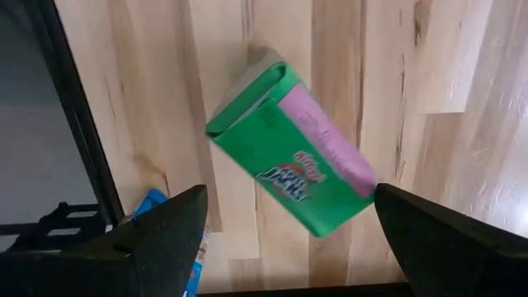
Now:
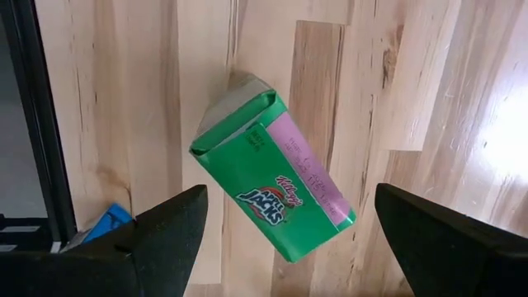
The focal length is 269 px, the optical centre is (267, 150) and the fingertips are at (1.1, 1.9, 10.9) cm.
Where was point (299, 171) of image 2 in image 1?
[318, 145]
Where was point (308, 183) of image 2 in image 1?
[328, 158]
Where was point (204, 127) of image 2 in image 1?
[219, 108]
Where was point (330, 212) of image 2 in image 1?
[356, 186]
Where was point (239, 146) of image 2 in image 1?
[253, 125]
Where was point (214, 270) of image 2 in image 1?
[251, 244]
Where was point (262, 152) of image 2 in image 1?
[277, 128]
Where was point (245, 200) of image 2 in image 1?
[265, 178]
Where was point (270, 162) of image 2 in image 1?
[286, 139]
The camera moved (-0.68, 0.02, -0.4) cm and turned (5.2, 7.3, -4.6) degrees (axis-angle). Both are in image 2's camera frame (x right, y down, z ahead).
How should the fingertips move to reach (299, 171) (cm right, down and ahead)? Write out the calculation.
Same point in image 1: (318, 145)
Lens distortion: small
Without the rotation = (318, 145) rotated by (-5.2, -7.3, 4.6) degrees = (283, 172)
Shift in x = 283 - 299 = -16 px
Pixels from centre = 283 - 267 = 16 px
Depth = (focal length * move right - pixels from centre * move ahead) / shift = (269 * (-0.68) - 16 * (-0.4)) / (-16) = (-182.92 - (-6.4)) / (-16) = -176.52 / (-16) = 11.0 cm
Right of the camera = (x - centre x) * depth / focal length = (299 - 267) * 11.0 / 269 = 1.3 cm
Down from the camera = (y - centre y) * depth / focal length = (171 - 150) * 11.0 / 269 = 0.9 cm
Offset = (right, down, depth) - fingertips = (1.3, 0.9, 11.0) - (1.1, 1.9, 10.9) = (0.2, -1.0, 0.1) cm
Between the fingers? maybe
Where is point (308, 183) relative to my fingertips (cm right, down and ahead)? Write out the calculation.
Same point in image 1: (328, 158)
Lens distortion: small
Without the rotation = (328, 158) rotated by (-5.2, -7.3, 4.6) degrees = (291, 186)
Shift in x = 291 - 308 = -17 px
Pixels from centre = 291 - 267 = 24 px
Depth = (focal length * move right - pixels from centre * move ahead) / shift = (269 * (-0.68) - 24 * (-0.4)) / (-17) = (-182.92 - (-9.6)) / (-17) = -173.32 / (-17) = 10.2 cm
Right of the camera = (x - centre x) * depth / focal length = (308 - 267) * 10.2 / 269 = 1.6 cm
Down from the camera = (y - centre y) * depth / focal length = (183 - 150) * 10.2 / 269 = 1.3 cm
Offset = (right, down, depth) - fingertips = (1.6, 1.3, 10.2) - (1.1, 1.9, 10.9) = (0.5, -0.6, -0.7) cm
Between the fingers? yes
